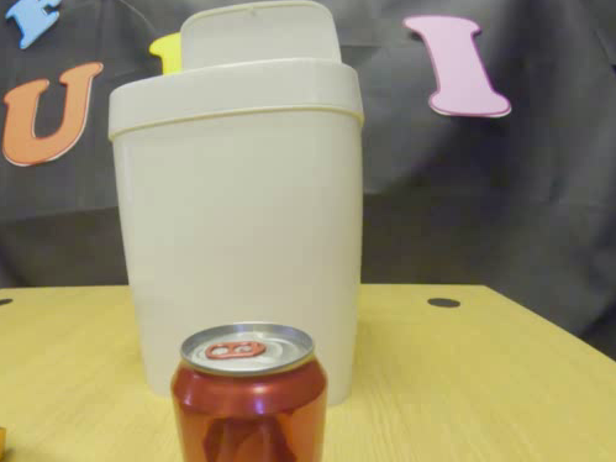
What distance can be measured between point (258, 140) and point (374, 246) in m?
0.509

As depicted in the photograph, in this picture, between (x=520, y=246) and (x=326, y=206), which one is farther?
(x=520, y=246)

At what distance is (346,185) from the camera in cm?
28.1

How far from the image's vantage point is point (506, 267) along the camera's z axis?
71.8cm

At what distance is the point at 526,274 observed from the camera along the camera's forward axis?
0.709m

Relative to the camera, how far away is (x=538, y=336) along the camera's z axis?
437 mm

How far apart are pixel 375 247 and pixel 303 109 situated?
510mm

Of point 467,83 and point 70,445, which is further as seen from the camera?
point 467,83

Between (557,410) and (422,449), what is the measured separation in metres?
0.143

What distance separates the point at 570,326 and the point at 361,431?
671mm

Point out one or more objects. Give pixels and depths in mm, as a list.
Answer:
- upright can (249,436): 121 mm

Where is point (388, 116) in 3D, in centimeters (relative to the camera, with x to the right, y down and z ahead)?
(15.8, -25.5, 72.4)

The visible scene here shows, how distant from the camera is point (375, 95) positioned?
2.393 feet

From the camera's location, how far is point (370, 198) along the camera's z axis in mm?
731

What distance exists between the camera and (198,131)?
268 mm

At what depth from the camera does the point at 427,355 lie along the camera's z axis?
1.297 feet

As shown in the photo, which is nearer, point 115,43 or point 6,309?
point 6,309

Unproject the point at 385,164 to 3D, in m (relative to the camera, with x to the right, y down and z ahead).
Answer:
(0.146, -0.145, 0.726)
